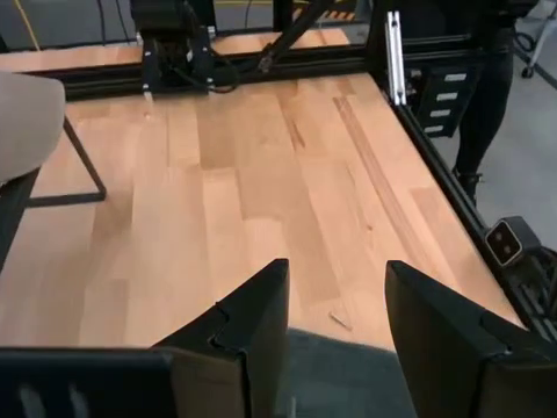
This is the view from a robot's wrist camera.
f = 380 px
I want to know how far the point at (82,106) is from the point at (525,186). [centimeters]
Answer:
The distance is about 204.0 centimetres.
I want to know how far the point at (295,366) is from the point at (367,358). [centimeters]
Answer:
The distance is about 7.5 centimetres.
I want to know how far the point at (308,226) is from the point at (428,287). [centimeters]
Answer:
The distance is about 41.2 centimetres.
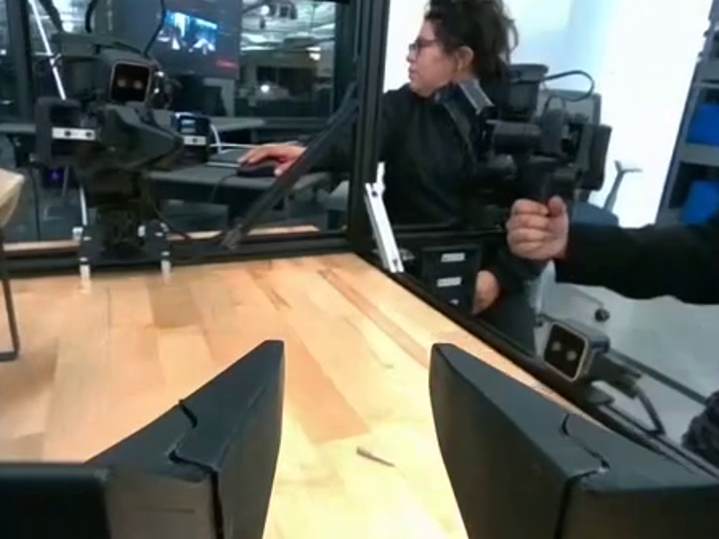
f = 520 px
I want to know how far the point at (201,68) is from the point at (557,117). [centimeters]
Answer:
The distance is about 104.6 centimetres.
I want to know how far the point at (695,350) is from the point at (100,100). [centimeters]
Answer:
The distance is about 324.7 centimetres.
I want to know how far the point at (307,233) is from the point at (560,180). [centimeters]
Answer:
The distance is about 40.4 centimetres.
